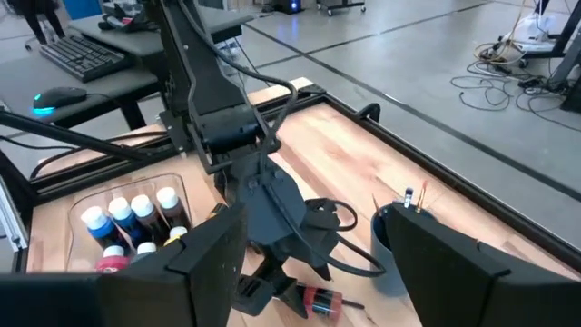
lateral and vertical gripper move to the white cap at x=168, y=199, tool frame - 20 centimeters to the left, then 15 centimeters down
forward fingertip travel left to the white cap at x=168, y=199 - 31 centimeters
